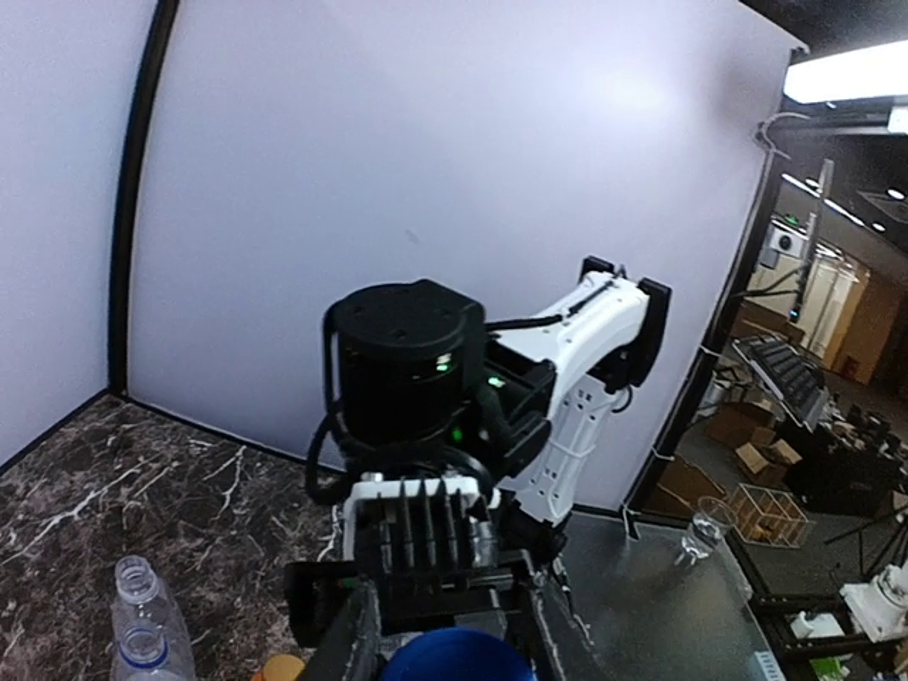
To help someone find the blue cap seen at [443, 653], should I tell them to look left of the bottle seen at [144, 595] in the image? No
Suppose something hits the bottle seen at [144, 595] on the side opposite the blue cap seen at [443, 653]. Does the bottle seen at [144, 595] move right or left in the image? Right
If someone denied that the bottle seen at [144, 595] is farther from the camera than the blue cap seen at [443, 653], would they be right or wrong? Wrong
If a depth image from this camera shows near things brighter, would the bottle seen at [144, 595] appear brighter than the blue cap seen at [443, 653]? No
